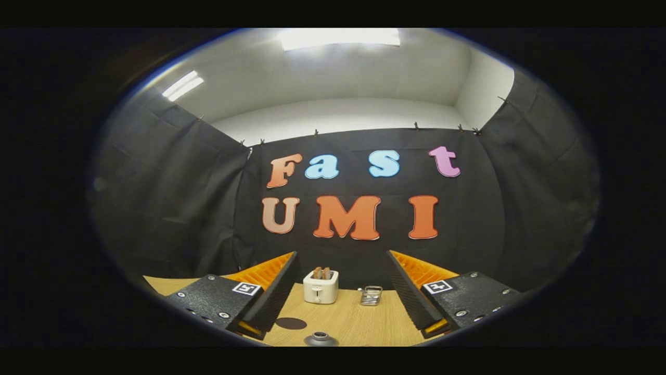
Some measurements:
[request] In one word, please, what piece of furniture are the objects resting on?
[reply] Table
[request] Please estimate how far the spot at (x=297, y=157) lies from the spot at (x=227, y=170). Report lengths in centimeters. No need to be exact. Number only.
[reply] 55
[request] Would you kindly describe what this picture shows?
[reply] A fisheye view shows two black and orange gripper fingers over a table with a small white toaster and a metal rack, with colourful letters on a black curtain behind.
[request] Using depth, how far is the spot at (x=242, y=223) from the spot at (x=245, y=170) in centimeters? No need to be exact. Number only.
[reply] 47
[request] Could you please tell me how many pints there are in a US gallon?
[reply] Eight pints
[request] Please determine how far apart the spot at (x=413, y=78) and the white toaster seen at (x=320, y=287) are. Report lengths in centimeters. No need to be exact. Number only.
[reply] 253
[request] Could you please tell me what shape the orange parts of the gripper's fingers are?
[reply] They are roughly triangular, narrowing to a point at the tip.
